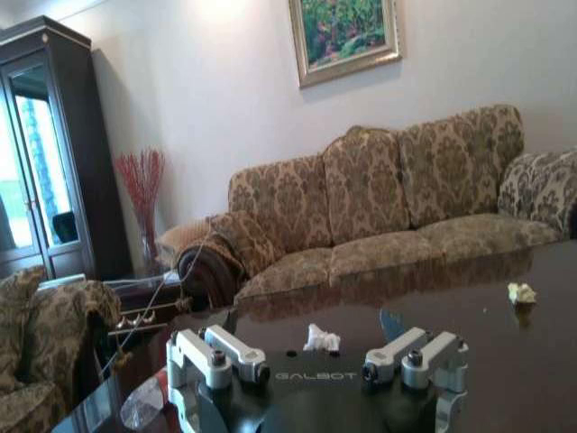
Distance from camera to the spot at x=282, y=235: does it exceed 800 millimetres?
yes
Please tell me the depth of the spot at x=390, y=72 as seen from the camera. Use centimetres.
The spot at x=390, y=72 sits about 219.6 centimetres away.
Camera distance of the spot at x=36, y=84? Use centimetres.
It's roughly 220.8 centimetres from the lens.
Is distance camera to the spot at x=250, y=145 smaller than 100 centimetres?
no
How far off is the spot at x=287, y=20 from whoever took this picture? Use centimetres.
227.3 centimetres, roughly.
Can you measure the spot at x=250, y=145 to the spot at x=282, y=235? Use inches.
Roughly 28.0 inches.
